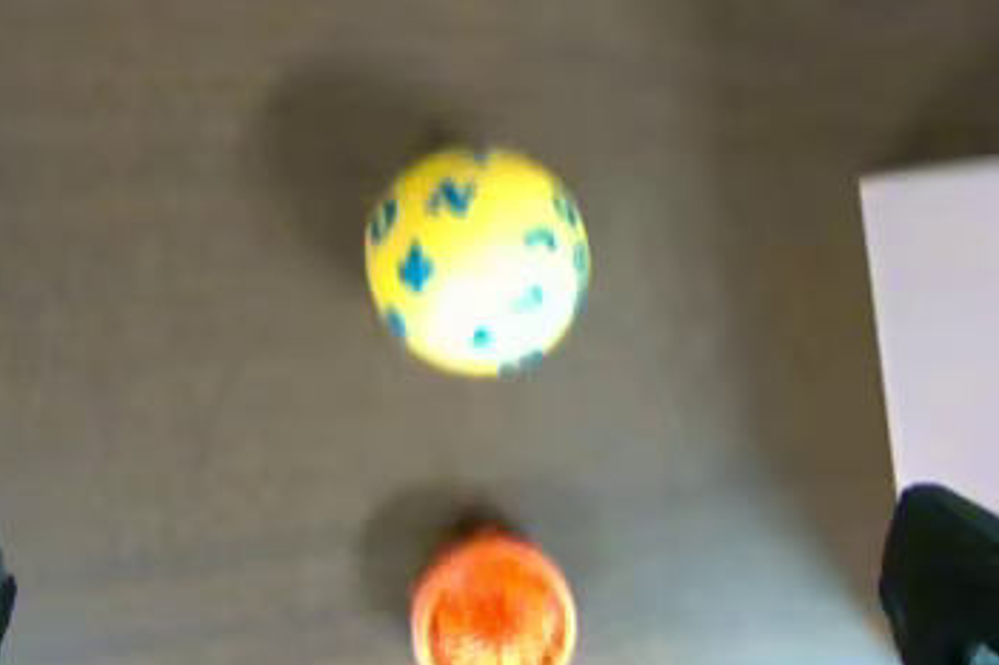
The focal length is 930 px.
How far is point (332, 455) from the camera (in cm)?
30.8
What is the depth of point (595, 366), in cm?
32.1
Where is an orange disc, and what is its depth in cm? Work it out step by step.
Position in the image: (492, 597)
Opposite edges: (412, 626), (575, 626)
Span in the image = 575 - 412 = 163 px
True span ≈ 5.1 cm
Distance from the camera = focal length * true span / span in the image = 930 * 5.1 / 163 = 29.1 cm
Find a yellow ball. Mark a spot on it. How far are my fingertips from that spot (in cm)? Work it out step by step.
Where the fingertips would meet: pixel (446, 542), depth ≈ 9.5 cm
Yellow ball: pixel (472, 244), depth ≈ 25.2 cm
Ahead = object depth - fingertip depth = 25.2 - 9.5 = 15.7 cm
Right of the fingertips ≈ 0.5 cm
Down from the fingertips ≈ -2.6 cm
Total distance = sqrt(ahead^2 + right^2 + down^2) = sqrt(15.7^2 + 0.5^2 + (-2.6)^2) = 15.9 cm
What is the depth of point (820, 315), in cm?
33.3
